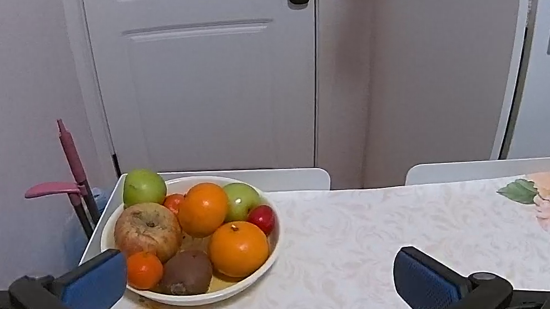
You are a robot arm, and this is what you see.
> Find the kiwi in the camera frame (x right, y down, z forward) and report its coordinates in centimeters.
[-6.7, 10.5, 37.3]
> x, y, z in centimeters of the wrinkled brownish apple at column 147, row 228 relative to the camera (x right, y down, z forward)?
[-11.3, 6.9, 39.5]
